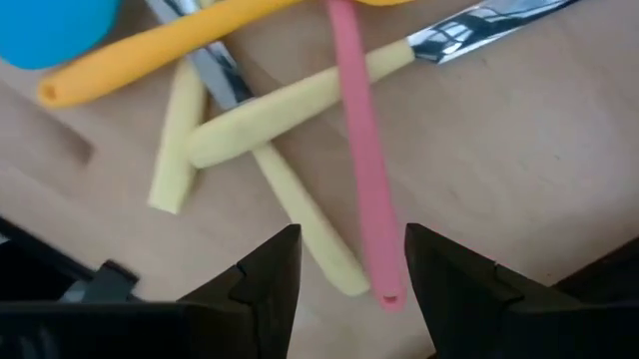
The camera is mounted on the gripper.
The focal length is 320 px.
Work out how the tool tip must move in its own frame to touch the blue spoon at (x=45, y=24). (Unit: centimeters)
Left by 12.3 centimeters; up by 7.0 centimeters; forward by 4.8 centimeters
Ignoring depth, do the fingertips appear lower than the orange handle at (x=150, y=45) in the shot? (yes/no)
Yes
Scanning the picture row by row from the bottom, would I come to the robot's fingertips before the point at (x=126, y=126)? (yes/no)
Yes
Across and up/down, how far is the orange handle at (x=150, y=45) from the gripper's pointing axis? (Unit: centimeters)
Left by 8.1 centimeters; up by 6.2 centimeters
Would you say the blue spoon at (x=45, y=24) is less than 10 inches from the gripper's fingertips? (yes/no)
Yes
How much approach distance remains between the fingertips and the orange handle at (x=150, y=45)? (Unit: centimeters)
About 4.6 centimeters
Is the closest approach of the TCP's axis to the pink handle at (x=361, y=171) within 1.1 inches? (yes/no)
Yes
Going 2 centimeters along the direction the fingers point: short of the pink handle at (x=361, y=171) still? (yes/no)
Yes
